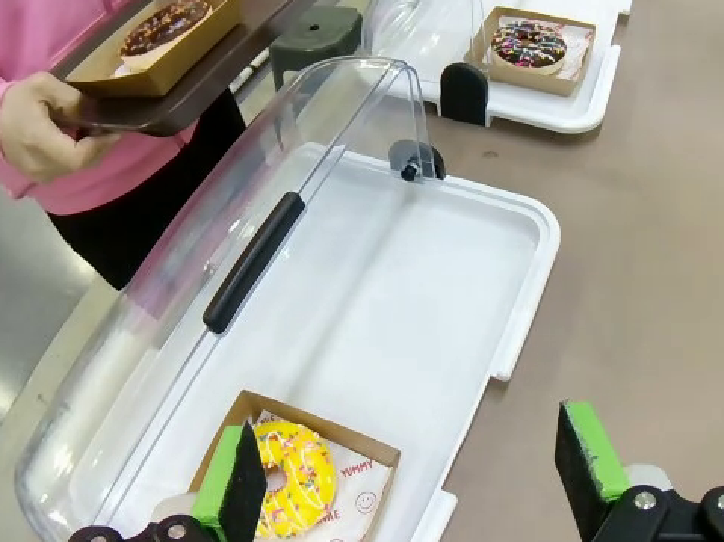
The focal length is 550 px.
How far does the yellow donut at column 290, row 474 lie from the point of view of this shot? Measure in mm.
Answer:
393 millimetres
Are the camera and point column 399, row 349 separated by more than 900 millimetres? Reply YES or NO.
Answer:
NO
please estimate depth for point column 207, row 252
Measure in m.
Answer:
0.32 metres
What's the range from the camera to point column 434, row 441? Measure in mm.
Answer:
418 millimetres
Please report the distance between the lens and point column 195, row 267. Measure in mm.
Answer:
316 millimetres
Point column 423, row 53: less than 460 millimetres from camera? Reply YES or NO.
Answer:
NO
